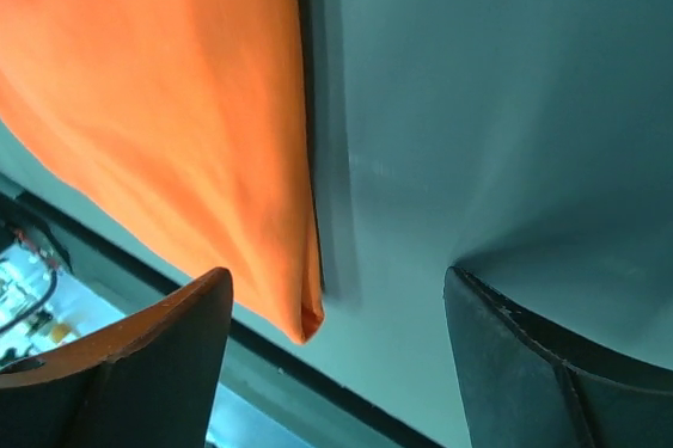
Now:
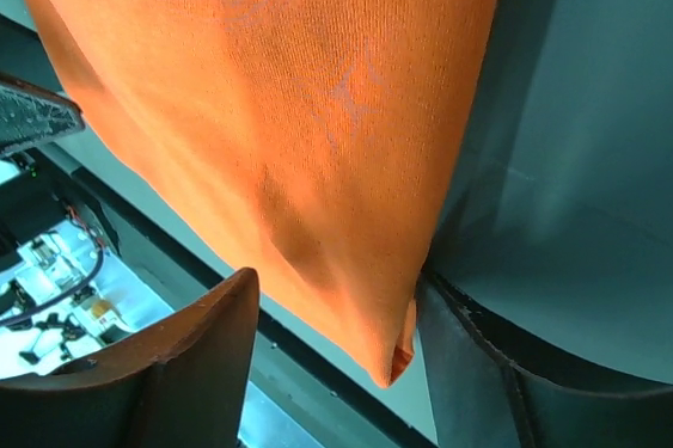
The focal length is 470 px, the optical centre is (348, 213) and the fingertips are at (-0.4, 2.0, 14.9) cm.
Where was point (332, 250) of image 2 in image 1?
[235, 231]
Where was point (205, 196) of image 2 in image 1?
[135, 202]
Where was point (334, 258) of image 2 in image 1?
[237, 237]
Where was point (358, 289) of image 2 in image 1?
[258, 259]
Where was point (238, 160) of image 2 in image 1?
[153, 169]
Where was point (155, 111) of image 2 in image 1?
[82, 135]
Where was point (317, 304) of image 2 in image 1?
[236, 279]
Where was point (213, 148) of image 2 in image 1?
[132, 161]
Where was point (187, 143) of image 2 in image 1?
[112, 159]
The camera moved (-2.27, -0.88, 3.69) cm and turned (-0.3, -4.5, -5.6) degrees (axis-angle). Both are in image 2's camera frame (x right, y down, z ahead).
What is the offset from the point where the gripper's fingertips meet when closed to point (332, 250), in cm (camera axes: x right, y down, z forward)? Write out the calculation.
Same point in image 1: (235, 231)
Lens distortion: small
Corrected for the turn = (235, 231) rotated by (0.3, 4.5, 5.6) degrees = (272, 219)
Shift in x = 272 − 332 = -60 px
Pixels from centre = 272 − 348 = -76 px
Depth = (focal length × move right − pixels from centre × move ahead) / shift = (470 × (-2.27) − (-76) × 3.69) / (-60) = (-1066.9 − (-280.44)) / (-60) = -786.46 / (-60) = 13.1 cm
Right of the camera = (x − centre x) × depth / focal length = (332 − 348) × 13.1 / 470 = -0.4 cm
Down from the camera = (y − centre y) × depth / focal length = (250 − 213) × 13.1 / 470 = 1.0 cm
Offset = (right, down, depth) − fingertips = (-0.4, 1.0, 13.1) − (-0.4, 2.0, 14.9) = (0.0, -1.0, -1.8) cm
Between the fingers? no
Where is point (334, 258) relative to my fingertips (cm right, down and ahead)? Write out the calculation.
Same point in image 1: (237, 237)
Lens distortion: small
Corrected for the turn = (237, 237) rotated by (0.3, 4.5, 5.6) degrees = (274, 225)
Shift in x = 274 − 334 = -60 px
Pixels from centre = 274 − 348 = -74 px
Depth = (focal length × move right − pixels from centre × move ahead) / shift = (470 × (-2.27) − (-74) × 3.69) / (-60) = (-1066.9 − (-273.06)) / (-60) = -793.84 / (-60) = 13.2 cm
Right of the camera = (x − centre x) × depth / focal length = (334 − 348) × 13.2 / 470 = -0.4 cm
Down from the camera = (y − centre y) × depth / focal length = (258 − 213) × 13.2 / 470 = 1.3 cm
Offset = (right, down, depth) − fingertips = (-0.4, 1.3, 13.2) − (-0.4, 2.0, 14.9) = (0.0, -0.7, -1.7) cm
Between the fingers? maybe
